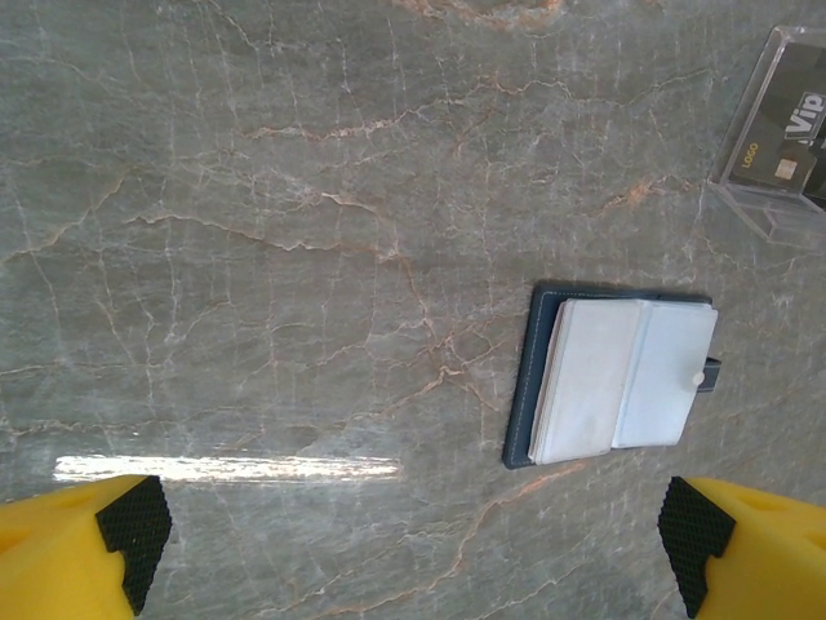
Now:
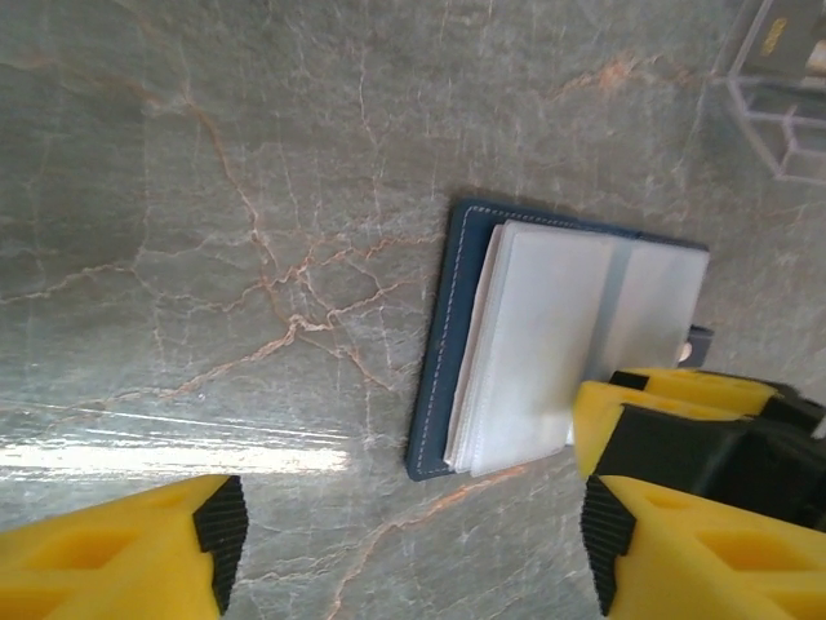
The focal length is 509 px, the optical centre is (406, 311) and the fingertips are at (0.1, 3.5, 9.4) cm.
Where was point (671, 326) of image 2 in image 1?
[689, 360]
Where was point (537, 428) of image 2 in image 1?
[590, 434]
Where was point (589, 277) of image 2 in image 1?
[624, 330]
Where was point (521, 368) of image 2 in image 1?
[578, 393]
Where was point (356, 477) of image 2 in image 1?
[474, 468]
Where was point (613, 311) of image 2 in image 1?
[642, 352]
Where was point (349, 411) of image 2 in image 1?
[471, 424]
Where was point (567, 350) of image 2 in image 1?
[609, 380]
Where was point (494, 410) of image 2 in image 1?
[560, 421]
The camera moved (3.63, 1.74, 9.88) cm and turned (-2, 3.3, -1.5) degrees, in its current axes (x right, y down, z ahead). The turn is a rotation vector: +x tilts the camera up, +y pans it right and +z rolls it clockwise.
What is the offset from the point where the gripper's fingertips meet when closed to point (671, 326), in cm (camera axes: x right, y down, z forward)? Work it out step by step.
Same point in image 1: (689, 360)
Lens distortion: small
With the camera's turn undone = (689, 360) rotated by (2, -3.3, 1.5) degrees = (650, 348)
Parallax in y = 348 - 326 = 22 px
Pixels from centre = 348 - 311 = 37 px
Depth = (focal length * move down - pixels from centre * move ahead) / parallax = (509 * 1.74 - 37 * 9.88) / 22 = (885.66 - 365.56) / 22 = 520.1 / 22 = 23.6 cm
Right of the camera = (x - centre x) * depth / focal length = (671 - 406) * 23.6 / 509 = 12.3 cm
Down from the camera = (y - centre y) * depth / focal length = (326 - 311) * 23.6 / 509 = 0.7 cm
Offset = (right, down, depth) - fingertips = (12.3, 0.7, 23.6) - (0.1, 3.5, 9.4) = (12.2, -2.8, 14.2) cm
Between the fingers? no
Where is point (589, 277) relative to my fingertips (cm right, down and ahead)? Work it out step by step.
Same point in image 1: (624, 330)
Lens distortion: small
With the camera's turn undone = (624, 330) rotated by (2, -3.3, 1.5) degrees = (590, 317)
Parallax in y = 317 - 277 = 40 px
Pixels from centre = 317 - 311 = 6 px
Depth = (focal length * move down - pixels from centre * move ahead) / parallax = (509 * 1.74 - 6 * 9.88) / 40 = (885.66 - 59.28) / 40 = 826.38 / 40 = 20.7 cm
Right of the camera = (x - centre x) * depth / focal length = (589 - 406) * 20.7 / 509 = 7.4 cm
Down from the camera = (y - centre y) * depth / focal length = (277 - 311) * 20.7 / 509 = -1.4 cm
Offset = (right, down, depth) - fingertips = (7.4, -1.4, 20.7) - (0.1, 3.5, 9.4) = (7.3, -4.9, 11.3) cm
Between the fingers? no
